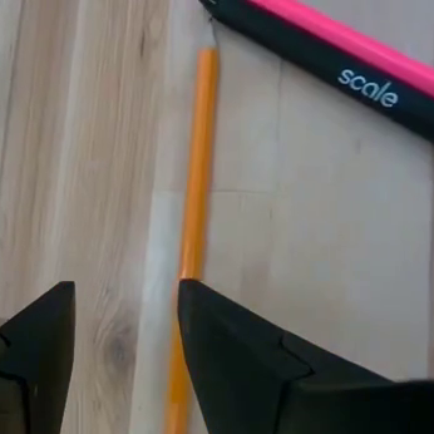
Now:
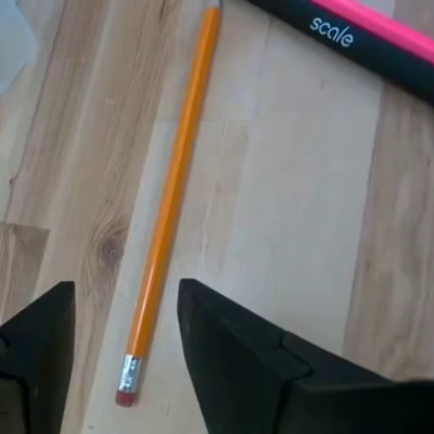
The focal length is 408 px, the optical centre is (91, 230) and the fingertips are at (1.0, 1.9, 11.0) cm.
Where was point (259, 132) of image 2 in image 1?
[286, 206]
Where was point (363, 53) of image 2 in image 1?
[409, 114]
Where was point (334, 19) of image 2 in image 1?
[369, 72]
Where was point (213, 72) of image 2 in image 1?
[219, 129]
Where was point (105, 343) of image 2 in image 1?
out of view
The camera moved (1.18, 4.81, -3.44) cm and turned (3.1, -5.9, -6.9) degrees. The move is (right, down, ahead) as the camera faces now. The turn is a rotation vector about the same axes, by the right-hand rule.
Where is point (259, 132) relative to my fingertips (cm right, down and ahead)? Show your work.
Same point in image 1: (286, 206)
Lens distortion: small
Corrected for the turn = (286, 206) rotated by (-3.1, 5.9, 6.9) degrees = (341, 255)
Shift in y = 255 - 132 = 123 px
Pixels from centre = 255 - 230 = 25 px
Depth = (focal length * move down - pixels from centre * move ahead) / shift = (408 * 4.81 - 25 * (-3.44)) / 123 = (1962.48 - (-86)) / 123 = 2048.48 / 123 = 16.7 cm
Right of the camera = (x - centre x) * depth / focal length = (259 - 91) * 16.7 / 408 = 6.9 cm
Down from the camera = (y - centre y) * depth / focal length = (132 - 230) * 16.7 / 408 = -4.0 cm
Offset = (right, down, depth) - fingertips = (6.9, -4.0, 16.7) - (1.0, 1.9, 11.0) = (5.9, -5.9, 5.7) cm
Is that point where the fingertips would close? no
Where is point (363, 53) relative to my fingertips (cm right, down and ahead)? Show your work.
Same point in image 1: (409, 114)
Lens distortion: small
Corrected for the turn = (409, 114) rotated by (-3.1, 5.9, 6.9) degrees = (490, 172)
Shift in x = 490 - 363 = 127 px
Pixels from centre = 490 - 91 = 399 px
Depth = (focal length * move right - pixels from centre * move ahead) / shift = (408 * 1.18 - 399 * (-3.44)) / 127 = (481.44 - (-1372.56)) / 127 = 1854 / 127 = 14.6 cm
Right of the camera = (x - centre x) * depth / focal length = (363 - 91) * 14.6 / 408 = 9.7 cm
Down from the camera = (y - centre y) * depth / focal length = (53 - 230) * 14.6 / 408 = -6.3 cm
Offset = (right, down, depth) - fingertips = (9.7, -6.3, 14.6) - (1.0, 1.9, 11.0) = (8.7, -8.2, 3.6) cm
Is that point where the fingertips would close? no
